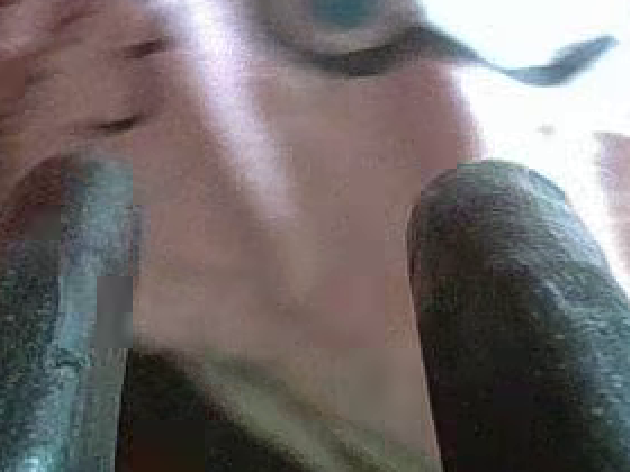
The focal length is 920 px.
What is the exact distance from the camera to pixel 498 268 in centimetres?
8.2

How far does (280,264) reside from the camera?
0.327 m

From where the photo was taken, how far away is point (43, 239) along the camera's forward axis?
7.7 centimetres

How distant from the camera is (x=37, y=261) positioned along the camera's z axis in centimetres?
7.3

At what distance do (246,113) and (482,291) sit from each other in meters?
0.232

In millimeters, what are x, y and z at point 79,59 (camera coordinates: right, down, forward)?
(-88, -65, 323)

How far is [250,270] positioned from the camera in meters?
0.332

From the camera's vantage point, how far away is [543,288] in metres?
0.077

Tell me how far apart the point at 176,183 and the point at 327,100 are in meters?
0.062

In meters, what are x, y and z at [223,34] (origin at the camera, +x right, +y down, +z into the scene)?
(-0.033, -0.069, 0.308)

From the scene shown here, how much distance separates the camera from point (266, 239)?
32.3 centimetres

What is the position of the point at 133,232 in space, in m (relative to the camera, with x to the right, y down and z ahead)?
(-0.020, 0.000, 0.096)

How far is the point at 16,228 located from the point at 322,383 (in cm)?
28.7

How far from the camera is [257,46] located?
308 millimetres

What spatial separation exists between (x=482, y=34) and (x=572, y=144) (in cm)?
4.7

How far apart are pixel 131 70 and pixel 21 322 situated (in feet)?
0.863

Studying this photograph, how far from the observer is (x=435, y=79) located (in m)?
0.299
